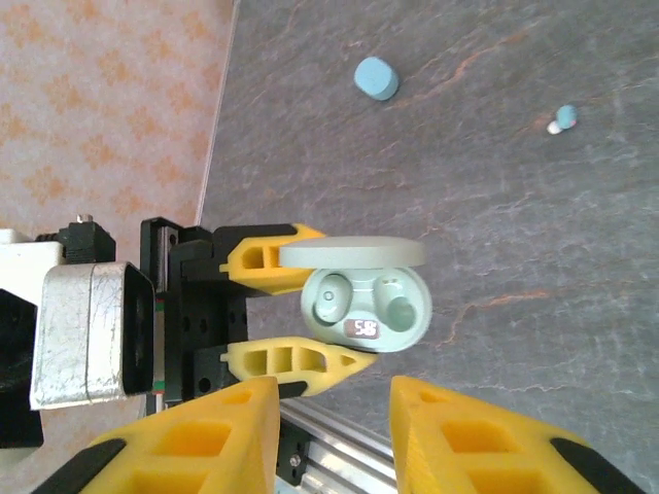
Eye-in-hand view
Input: I need to know which of the teal-blue earbud and the case is farther from the camera. Reply in plain English.
Output: Probably the teal-blue earbud.
